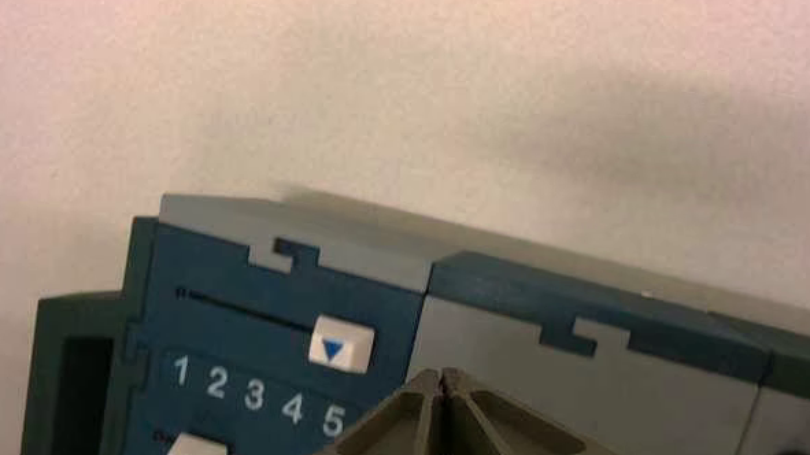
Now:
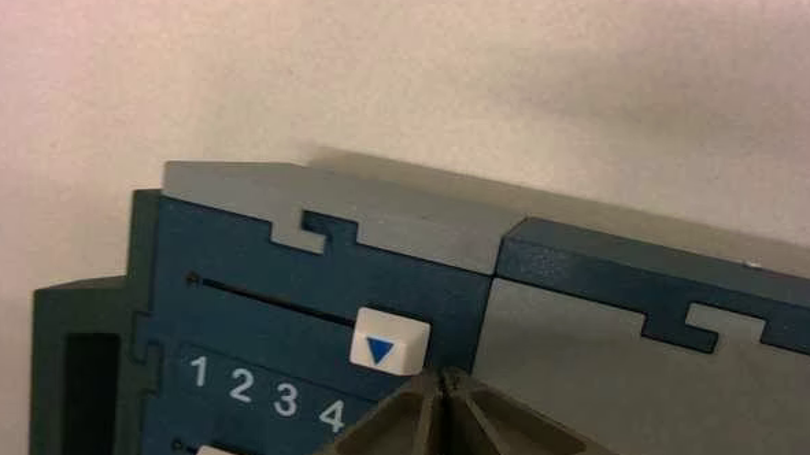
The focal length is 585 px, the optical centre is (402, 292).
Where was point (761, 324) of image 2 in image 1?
[627, 334]
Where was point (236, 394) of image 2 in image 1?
[212, 389]
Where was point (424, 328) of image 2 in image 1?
[369, 332]
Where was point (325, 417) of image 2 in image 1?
[287, 409]
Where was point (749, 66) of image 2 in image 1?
[644, 134]
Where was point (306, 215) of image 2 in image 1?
[278, 242]
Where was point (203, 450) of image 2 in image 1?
[182, 436]
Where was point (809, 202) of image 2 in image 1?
[694, 245]
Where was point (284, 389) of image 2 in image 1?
[253, 385]
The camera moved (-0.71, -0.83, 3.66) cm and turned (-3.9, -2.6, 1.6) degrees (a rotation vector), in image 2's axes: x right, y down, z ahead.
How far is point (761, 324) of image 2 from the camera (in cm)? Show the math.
Same point in image 1: (627, 334)
Lens distortion: small
With the camera's turn undone = (627, 334) rotated by (3.9, 2.6, -1.6) degrees = (658, 288)
Shift in x = 658 - 761 = -103 px
Pixels from centre = 658 - 402 = 256 px
Depth = (focal length × move right - pixels from centre × move ahead) / shift = (585 × (-0.71) - 256 × 3.66) / (-103) = (-415.35 - 936.96) / (-103) = -1352.31 / (-103) = 13.1 cm
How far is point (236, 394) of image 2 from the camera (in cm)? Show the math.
Same point in image 1: (212, 389)
Lens distortion: small
With the camera's turn undone = (212, 389) rotated by (3.9, 2.6, -1.6) degrees = (245, 352)
Shift in y = 352 - 394 = -42 px
Pixels from centre = 352 - 292 = 60 px
Depth = (focal length × move down - pixels from centre × move ahead) / shift = (585 × (-0.83) - 60 × 3.66) / (-42) = (-485.55 - 219.6) / (-42) = -705.15 / (-42) = 16.8 cm
